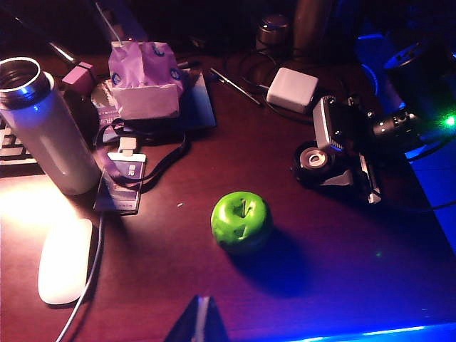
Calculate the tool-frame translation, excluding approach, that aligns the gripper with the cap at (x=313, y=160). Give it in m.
It's 0.126 meters right and 0.142 meters down.
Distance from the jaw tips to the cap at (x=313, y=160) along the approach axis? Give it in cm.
37.1 centimeters from the fingertips.
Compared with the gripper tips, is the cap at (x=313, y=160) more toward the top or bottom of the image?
The cap at (x=313, y=160) is nearer the top of the image than the gripper tips.
